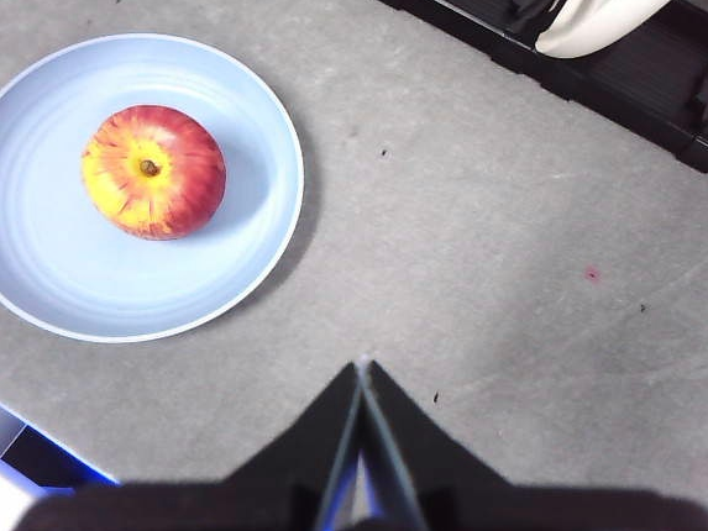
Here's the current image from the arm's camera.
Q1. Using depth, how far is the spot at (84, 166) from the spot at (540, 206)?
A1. 27.7 centimeters.

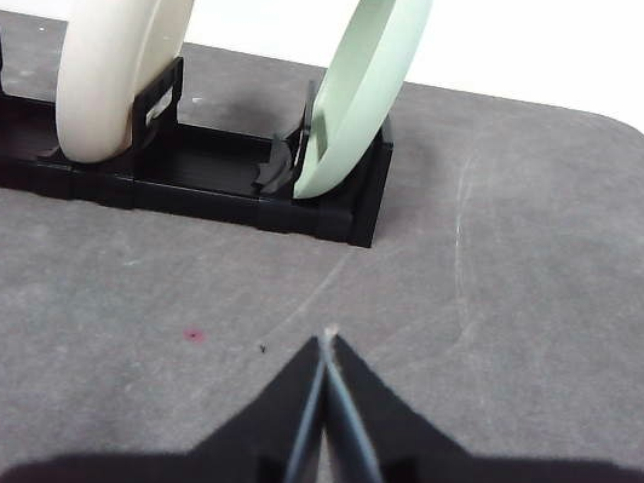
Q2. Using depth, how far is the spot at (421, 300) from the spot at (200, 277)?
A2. 13.8 centimeters.

